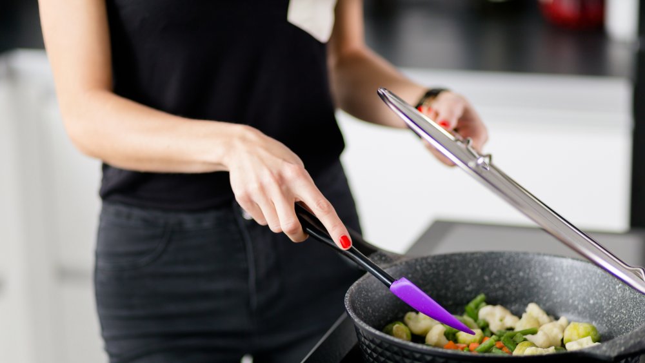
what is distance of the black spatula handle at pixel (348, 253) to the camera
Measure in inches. In camera coordinates, the black spatula handle at pixel (348, 253) has a depth of 56.0 inches.
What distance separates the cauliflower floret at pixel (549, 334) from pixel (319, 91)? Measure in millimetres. The distance separating the cauliflower floret at pixel (549, 334) and pixel (319, 91) is roughly 669 millimetres.
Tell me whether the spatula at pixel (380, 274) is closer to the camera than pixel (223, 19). yes
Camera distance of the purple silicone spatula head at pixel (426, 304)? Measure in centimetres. The camera sees the purple silicone spatula head at pixel (426, 304) at a depth of 142.6 centimetres.
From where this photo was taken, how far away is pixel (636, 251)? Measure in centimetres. Looking through the camera, pixel (636, 251) is about 188.0 centimetres away.
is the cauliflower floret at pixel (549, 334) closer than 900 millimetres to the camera no
